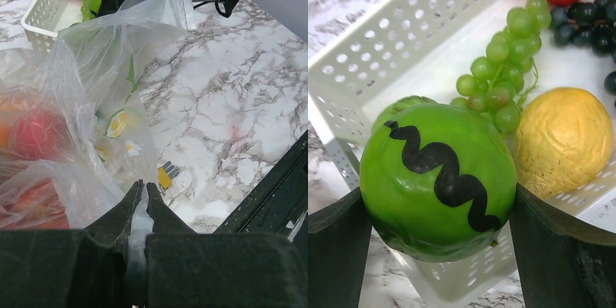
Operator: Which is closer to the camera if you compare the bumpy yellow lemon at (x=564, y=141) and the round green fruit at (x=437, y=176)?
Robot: round green fruit
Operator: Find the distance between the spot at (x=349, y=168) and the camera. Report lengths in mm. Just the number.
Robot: 174
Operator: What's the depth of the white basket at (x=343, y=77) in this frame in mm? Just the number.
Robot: 217
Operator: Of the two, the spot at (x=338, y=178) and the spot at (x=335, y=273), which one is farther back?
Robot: spot at (x=338, y=178)
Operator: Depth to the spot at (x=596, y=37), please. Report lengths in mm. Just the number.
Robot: 229
